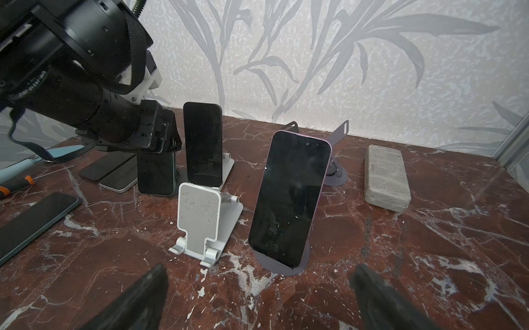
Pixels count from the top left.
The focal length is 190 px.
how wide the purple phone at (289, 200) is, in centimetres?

6.9cm

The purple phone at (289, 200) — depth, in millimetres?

219mm

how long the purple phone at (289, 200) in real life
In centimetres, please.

14.3cm

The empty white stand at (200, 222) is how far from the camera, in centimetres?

25.3cm

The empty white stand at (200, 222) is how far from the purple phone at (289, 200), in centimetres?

12.5cm

